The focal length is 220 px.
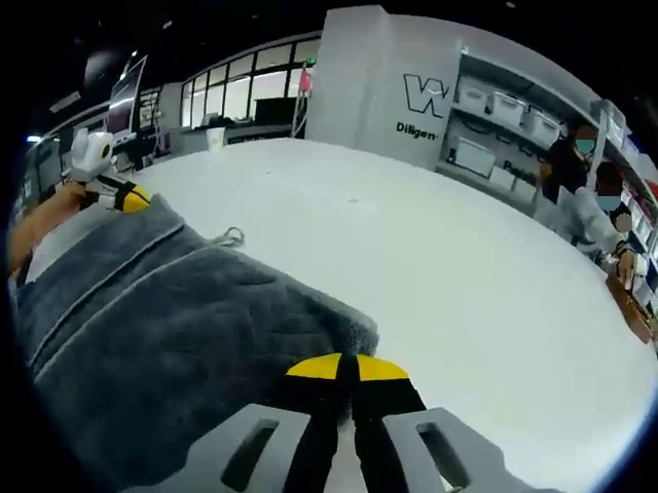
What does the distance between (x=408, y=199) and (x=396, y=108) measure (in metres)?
2.280

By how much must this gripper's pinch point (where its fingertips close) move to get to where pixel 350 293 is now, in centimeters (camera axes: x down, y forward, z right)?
(-2.5, 4.7, -0.4)

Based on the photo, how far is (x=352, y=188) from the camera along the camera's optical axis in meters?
0.397

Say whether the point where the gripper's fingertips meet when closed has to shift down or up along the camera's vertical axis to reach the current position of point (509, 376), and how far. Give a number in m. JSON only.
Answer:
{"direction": "down", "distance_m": 0.042}

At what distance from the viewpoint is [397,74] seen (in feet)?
5.765

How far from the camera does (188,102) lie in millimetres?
3766

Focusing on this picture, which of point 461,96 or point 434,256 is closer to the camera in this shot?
point 434,256

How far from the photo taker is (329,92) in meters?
2.079

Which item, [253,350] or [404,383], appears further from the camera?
[253,350]

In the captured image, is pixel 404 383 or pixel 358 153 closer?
pixel 404 383

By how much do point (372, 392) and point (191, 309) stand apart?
12.6 cm

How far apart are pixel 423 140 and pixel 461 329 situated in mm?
2461

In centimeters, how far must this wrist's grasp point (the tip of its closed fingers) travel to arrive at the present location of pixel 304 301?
4.7

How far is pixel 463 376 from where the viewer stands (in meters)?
0.119

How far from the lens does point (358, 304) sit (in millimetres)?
166

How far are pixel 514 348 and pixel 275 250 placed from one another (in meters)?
0.250

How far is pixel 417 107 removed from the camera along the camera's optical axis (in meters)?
1.889

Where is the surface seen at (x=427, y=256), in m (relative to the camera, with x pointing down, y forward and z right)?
(0.001, 0.239, 0.100)

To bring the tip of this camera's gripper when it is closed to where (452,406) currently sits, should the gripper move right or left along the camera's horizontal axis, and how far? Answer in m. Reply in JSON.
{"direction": "right", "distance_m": 0.060}

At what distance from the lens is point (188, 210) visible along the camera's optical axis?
9.97 inches

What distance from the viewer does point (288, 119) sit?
104.24 inches

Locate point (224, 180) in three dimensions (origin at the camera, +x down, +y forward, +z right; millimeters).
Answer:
(-148, 365, -228)

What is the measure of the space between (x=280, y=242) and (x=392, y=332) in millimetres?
140

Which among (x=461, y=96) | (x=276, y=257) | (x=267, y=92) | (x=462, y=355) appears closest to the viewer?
(x=462, y=355)

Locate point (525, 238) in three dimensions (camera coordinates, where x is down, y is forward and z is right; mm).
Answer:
(-40, 380, 442)

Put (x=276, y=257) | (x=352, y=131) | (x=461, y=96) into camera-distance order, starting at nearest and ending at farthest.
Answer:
(x=276, y=257) → (x=461, y=96) → (x=352, y=131)

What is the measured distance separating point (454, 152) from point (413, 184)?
170.9 centimetres
